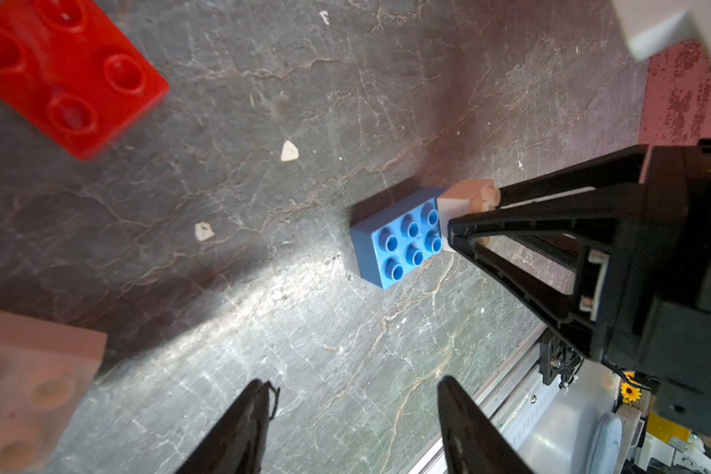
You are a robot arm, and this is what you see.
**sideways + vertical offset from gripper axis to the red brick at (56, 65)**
2.9 in to the left, 3.6 in up

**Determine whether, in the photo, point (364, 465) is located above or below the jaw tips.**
below

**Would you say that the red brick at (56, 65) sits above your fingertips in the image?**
yes

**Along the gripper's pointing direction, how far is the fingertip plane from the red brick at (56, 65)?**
0.7 in

